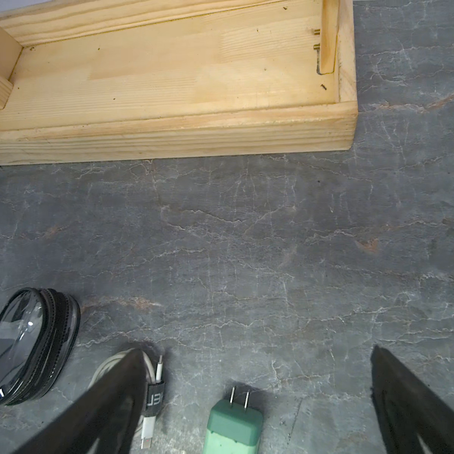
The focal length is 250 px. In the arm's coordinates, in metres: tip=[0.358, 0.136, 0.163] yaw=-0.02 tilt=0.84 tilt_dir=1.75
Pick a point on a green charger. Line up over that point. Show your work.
Green charger: pixel (233, 428)
Going straight down, the gripper lands at: (291, 339)
Offset right in the picture ≈ -0.046 m
Offset up in the picture ≈ -0.061 m
Picture right, in the arm's axes = (cos(yaw), sin(yaw)) = (cos(-0.02), sin(-0.02)) = (1.000, -0.020)
Picture up, in the arm's axes = (-sin(yaw), cos(yaw)) = (0.020, 1.000)
Move = offset right × picture right + offset up × picture up = -0.046 × (1.000, -0.020) + (-0.061) × (0.020, 1.000) = (-0.047, -0.060) m
New position = tip + move = (0.358, 0.136) + (-0.047, -0.060) = (0.311, 0.076) m
Length of the move = √((-0.047)² + (-0.060)²) = 0.076 m
Lined up to begin with (within 0.02 m)? 0.076 ≥ 0.02, so no
